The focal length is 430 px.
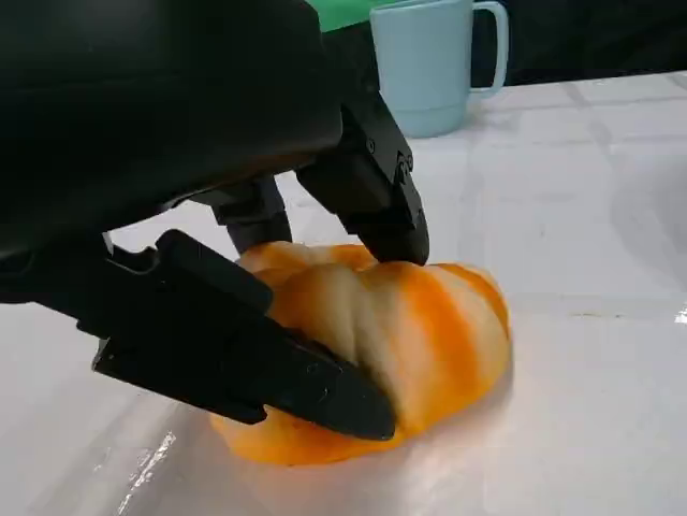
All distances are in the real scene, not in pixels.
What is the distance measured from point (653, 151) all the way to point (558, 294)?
0.570 ft

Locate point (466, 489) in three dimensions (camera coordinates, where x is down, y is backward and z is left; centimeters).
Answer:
(6.4, -11.7, -3.3)

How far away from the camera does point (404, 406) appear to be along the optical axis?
119 mm

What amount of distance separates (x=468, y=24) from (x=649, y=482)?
33.4cm

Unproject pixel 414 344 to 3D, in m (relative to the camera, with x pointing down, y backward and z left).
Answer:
(0.025, -0.123, -0.019)

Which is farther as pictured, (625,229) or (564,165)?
(564,165)

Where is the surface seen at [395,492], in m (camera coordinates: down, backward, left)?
(0.067, -0.120, -0.013)

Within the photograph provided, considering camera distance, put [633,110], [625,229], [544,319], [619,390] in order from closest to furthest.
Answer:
[619,390], [544,319], [625,229], [633,110]

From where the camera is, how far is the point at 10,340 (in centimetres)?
21.1

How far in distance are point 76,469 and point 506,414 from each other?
0.14 meters

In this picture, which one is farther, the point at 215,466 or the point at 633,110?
the point at 633,110

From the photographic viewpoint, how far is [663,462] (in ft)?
0.37

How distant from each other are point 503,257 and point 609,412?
3.46 inches

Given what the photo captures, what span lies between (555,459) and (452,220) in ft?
0.47

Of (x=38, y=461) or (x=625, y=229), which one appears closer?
(x=38, y=461)

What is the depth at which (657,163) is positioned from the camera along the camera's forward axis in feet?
0.85

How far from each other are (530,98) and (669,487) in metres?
0.39

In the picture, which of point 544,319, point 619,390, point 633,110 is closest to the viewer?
point 619,390

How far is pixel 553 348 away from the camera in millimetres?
151

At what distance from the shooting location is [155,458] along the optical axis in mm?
139

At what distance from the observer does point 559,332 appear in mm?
156

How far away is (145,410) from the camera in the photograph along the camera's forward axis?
0.519 feet

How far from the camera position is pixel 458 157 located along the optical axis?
0.32 meters
